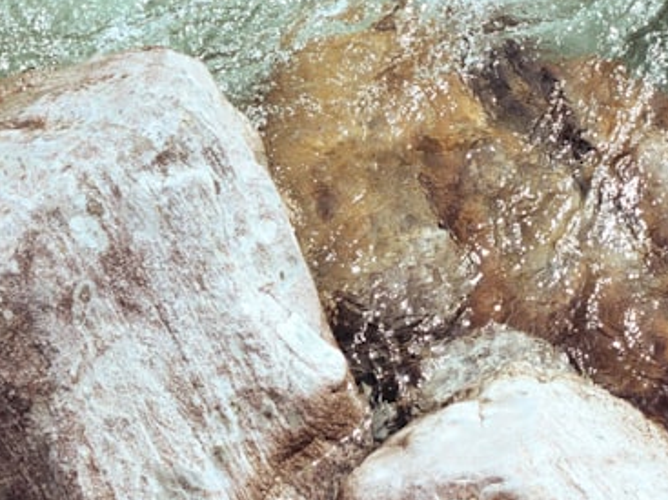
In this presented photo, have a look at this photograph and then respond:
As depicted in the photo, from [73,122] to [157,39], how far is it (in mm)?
1160

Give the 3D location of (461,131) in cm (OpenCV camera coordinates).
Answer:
(40, -37, 415)

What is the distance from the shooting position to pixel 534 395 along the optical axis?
3337 mm

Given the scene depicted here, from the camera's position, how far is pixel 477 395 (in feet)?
11.2

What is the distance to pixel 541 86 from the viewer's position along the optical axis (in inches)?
167

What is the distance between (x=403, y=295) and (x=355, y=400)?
409 millimetres

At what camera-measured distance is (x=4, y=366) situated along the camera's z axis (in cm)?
313

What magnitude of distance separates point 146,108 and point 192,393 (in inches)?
28.5

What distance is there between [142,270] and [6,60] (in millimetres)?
1484

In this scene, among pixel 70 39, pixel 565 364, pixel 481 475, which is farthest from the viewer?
pixel 70 39

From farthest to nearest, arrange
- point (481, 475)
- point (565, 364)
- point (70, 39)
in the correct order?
point (70, 39) → point (565, 364) → point (481, 475)

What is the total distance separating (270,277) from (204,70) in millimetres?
660

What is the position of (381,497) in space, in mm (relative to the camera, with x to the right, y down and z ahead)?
(116, 593, 3212)

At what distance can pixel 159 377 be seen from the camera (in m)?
3.28

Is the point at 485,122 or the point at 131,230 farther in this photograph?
the point at 485,122

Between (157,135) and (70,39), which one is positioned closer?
(157,135)

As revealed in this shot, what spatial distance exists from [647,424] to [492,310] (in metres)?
0.58

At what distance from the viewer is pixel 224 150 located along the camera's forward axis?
3504mm

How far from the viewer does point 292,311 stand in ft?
11.6

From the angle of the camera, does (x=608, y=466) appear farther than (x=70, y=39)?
No

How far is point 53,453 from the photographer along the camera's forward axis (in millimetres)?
3179

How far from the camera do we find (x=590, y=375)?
3.69m

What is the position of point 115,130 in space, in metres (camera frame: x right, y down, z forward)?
(-0.53, -0.30, 3.32)
